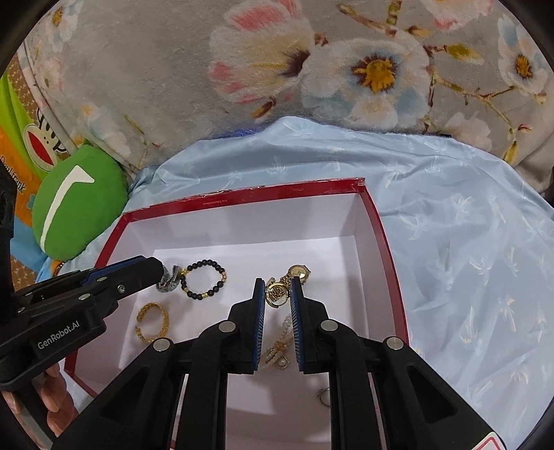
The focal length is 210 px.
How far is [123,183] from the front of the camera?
45.1 centimetres

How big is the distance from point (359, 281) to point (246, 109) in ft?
1.061

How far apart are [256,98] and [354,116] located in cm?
16.6

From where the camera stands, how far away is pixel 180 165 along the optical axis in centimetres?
38.8

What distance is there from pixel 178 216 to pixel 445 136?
0.477 m

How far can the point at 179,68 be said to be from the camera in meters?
0.248

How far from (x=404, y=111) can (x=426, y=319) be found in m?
0.318

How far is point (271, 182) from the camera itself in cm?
32.6

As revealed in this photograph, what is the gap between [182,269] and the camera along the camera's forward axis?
0.280 m

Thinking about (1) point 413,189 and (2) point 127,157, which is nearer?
(1) point 413,189

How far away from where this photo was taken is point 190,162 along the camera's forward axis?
372 millimetres

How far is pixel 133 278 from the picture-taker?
10.9cm

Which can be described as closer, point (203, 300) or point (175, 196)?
point (203, 300)

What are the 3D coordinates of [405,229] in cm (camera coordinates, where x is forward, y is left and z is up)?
(24.4, -16.5, 0.4)

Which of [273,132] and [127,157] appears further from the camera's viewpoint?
[127,157]

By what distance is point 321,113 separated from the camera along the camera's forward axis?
31.8 centimetres

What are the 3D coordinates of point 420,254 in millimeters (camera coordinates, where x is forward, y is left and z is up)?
(218, -172, -27)
